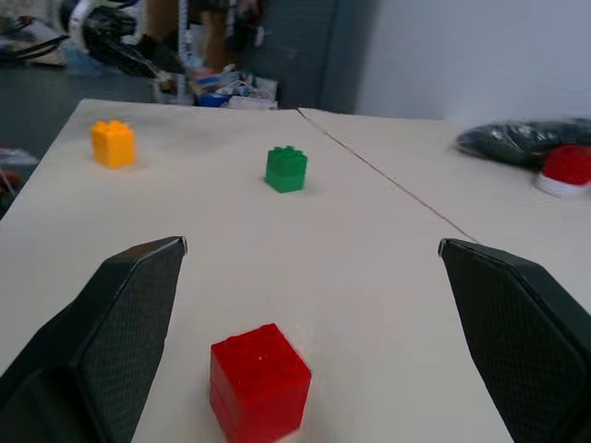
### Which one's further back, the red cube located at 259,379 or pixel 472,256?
red cube located at 259,379

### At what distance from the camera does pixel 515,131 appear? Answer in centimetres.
59.1

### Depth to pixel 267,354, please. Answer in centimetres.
14.7

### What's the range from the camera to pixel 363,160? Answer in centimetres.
51.6

